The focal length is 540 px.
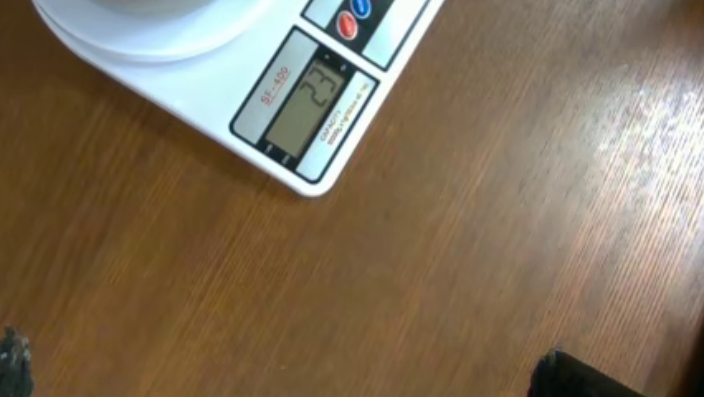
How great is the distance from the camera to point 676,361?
0.318m

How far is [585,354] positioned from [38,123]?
1.076 feet

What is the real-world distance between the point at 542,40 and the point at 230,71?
185mm

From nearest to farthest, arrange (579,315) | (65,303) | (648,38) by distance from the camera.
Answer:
(65,303) → (579,315) → (648,38)

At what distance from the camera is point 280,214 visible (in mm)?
293

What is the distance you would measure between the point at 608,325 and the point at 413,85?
17.1 centimetres

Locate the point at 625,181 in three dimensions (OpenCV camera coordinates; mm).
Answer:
(155, -10, 326)

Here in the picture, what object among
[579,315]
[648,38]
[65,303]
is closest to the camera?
[65,303]

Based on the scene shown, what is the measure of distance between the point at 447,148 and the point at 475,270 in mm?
70

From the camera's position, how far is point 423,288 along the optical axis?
11.84 inches

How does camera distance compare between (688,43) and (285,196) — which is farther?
(688,43)

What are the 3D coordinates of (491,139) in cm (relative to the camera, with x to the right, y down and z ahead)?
(7.8, -3.4, 31.7)

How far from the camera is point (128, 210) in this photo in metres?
0.281

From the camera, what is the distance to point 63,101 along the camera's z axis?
283 mm

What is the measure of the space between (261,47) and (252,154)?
0.189ft

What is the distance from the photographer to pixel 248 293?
0.286 m

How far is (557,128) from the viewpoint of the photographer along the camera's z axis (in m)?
0.324

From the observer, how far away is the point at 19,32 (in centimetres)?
28.3

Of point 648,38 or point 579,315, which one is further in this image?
point 648,38

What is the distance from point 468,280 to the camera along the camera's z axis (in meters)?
0.305

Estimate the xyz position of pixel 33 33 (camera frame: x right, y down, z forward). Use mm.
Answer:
(-182, -94, 284)

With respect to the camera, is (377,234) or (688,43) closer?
(377,234)

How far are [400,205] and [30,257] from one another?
20.4 cm
